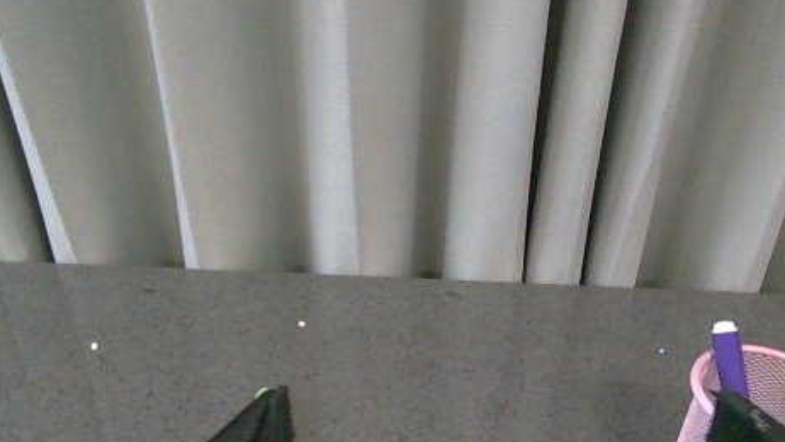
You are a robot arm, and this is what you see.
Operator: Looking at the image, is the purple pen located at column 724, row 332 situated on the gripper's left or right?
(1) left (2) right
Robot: 2
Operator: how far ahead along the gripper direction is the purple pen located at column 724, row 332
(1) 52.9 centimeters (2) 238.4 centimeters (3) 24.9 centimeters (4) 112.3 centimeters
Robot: 3
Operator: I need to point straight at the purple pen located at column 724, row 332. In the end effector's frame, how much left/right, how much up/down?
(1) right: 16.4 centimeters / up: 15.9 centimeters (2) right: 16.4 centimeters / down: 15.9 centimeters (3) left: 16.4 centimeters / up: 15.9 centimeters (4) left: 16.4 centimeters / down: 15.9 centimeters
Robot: 2
